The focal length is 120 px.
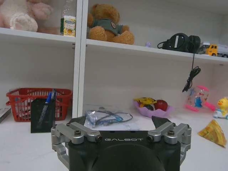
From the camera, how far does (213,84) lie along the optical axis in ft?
2.922

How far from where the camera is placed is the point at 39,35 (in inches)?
15.76

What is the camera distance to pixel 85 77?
0.668m

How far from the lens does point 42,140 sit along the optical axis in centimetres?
38.1

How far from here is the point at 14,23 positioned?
1.284 feet

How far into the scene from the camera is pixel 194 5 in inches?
29.57

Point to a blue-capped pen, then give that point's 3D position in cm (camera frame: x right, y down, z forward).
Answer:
(48,97), at (-23.3, 6.0, 44.3)

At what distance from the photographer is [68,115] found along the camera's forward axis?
55.9 centimetres

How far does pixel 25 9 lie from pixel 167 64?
0.768m

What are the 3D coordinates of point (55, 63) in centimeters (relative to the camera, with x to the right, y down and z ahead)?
(-27.8, -8.5, 59.9)

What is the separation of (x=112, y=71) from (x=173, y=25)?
480 millimetres

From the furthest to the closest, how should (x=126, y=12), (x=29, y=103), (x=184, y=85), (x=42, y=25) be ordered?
(x=184, y=85), (x=126, y=12), (x=42, y=25), (x=29, y=103)

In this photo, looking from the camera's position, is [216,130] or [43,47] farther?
[43,47]

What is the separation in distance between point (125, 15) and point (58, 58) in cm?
42.1

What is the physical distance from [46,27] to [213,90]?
3.696ft

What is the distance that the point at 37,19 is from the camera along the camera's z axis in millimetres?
529

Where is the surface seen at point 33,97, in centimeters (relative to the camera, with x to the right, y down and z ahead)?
(-29.5, 6.2, 45.5)
